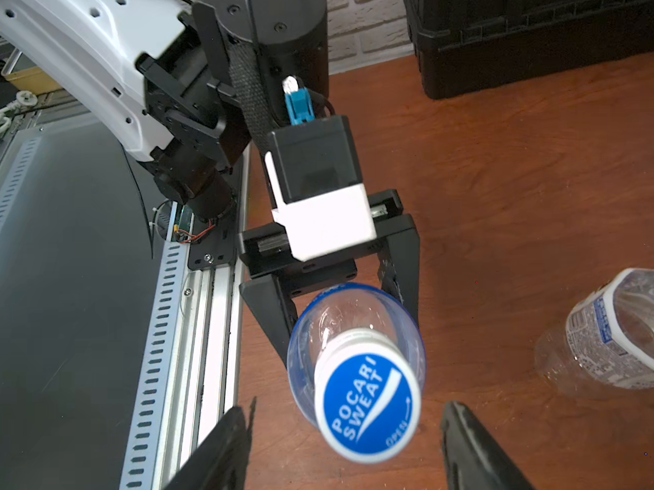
The approach-axis offset between the TCP and the white bottle seen at x=645, y=333 is 9.1 cm.
The lateral correction needed for the white bottle seen at x=645, y=333 is to the right.
